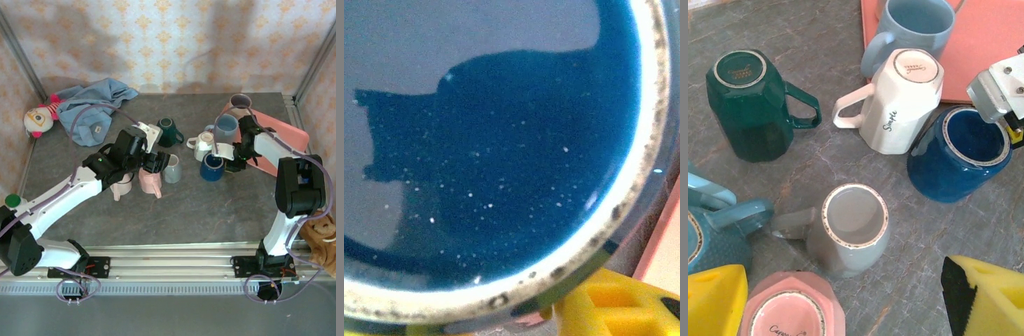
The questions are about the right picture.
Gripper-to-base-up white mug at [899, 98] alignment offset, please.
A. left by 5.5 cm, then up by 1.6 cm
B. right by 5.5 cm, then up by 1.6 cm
B
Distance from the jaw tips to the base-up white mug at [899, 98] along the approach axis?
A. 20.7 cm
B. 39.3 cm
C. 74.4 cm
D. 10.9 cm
A
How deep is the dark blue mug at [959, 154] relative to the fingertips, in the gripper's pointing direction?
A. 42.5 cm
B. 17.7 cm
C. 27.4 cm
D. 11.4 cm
B
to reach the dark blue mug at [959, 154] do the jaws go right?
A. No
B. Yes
B
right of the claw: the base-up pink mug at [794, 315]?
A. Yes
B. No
B
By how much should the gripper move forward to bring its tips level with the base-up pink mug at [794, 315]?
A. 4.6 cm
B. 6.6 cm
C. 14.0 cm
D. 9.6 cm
A
